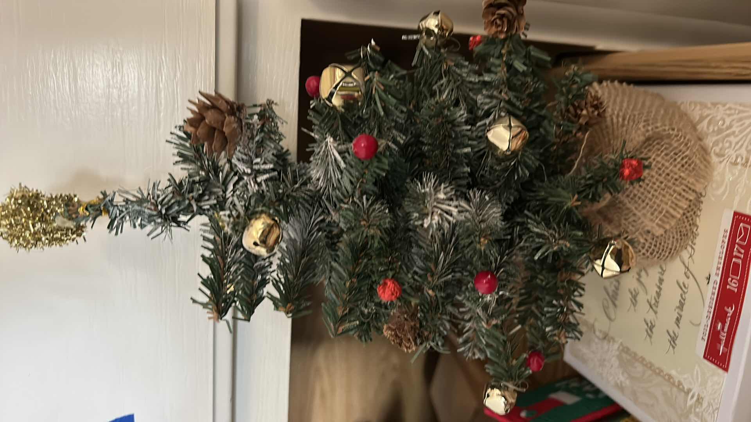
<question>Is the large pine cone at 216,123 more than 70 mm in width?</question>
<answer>no</answer>
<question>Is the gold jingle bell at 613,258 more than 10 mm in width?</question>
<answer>yes</answer>
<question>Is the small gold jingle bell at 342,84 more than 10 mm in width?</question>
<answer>yes</answer>
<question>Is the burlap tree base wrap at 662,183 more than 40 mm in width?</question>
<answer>yes</answer>
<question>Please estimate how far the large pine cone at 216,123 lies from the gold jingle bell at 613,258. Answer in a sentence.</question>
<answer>The large pine cone at 216,123 and the gold jingle bell at 613,258 sit about 224 mm from each other.</answer>
